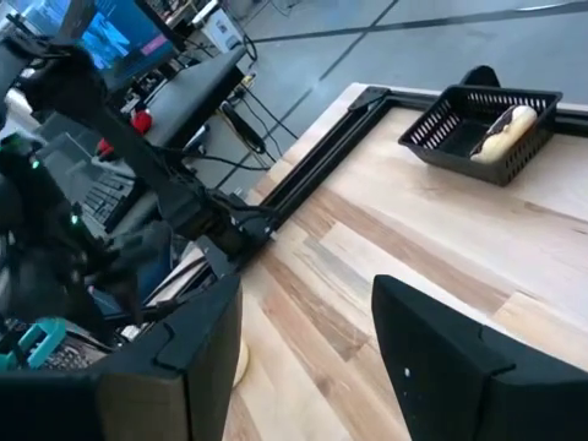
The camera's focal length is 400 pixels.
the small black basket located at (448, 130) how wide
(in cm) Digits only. 15.2
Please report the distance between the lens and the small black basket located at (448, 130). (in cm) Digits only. 56.4
